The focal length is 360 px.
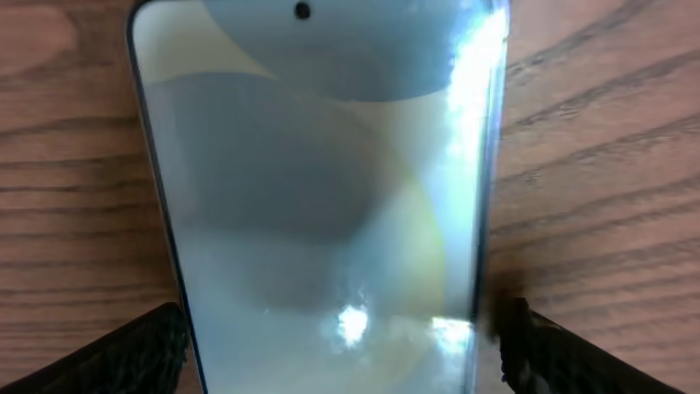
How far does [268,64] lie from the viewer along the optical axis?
0.07 m

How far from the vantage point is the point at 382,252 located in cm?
8.4

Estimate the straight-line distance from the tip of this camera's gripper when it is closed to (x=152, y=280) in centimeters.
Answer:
5.7

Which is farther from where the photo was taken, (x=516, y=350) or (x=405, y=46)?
(x=516, y=350)

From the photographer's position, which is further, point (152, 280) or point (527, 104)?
point (152, 280)

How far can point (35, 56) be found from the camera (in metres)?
0.08

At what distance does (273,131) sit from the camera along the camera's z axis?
0.08m

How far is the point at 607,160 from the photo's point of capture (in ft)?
0.27

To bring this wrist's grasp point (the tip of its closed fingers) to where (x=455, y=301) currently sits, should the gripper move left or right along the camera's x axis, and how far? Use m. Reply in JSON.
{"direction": "right", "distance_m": 0.027}

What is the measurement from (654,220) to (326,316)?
3.34 inches

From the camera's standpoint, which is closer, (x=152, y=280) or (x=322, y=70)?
(x=322, y=70)

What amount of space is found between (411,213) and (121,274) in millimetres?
84

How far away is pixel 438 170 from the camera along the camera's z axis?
78 mm

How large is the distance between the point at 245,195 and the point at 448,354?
0.07 m

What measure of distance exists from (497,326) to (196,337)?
0.08 metres

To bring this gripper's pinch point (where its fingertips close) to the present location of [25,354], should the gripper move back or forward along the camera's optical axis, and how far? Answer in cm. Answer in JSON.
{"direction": "forward", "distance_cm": 1.8}

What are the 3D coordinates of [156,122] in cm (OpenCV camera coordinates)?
(-4.4, -1.7, 7.9)

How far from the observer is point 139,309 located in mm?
104

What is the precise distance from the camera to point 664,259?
0.09 m

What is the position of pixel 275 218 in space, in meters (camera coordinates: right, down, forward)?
(-0.018, 0.005, 0.083)

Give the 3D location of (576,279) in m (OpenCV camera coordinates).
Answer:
(0.060, 0.022, 0.093)

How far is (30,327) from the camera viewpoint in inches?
4.31

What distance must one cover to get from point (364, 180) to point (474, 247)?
0.106ft

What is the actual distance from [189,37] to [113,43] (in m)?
0.02

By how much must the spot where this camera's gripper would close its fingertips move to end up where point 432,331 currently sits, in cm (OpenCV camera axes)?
(2.2, 0.0, -0.5)
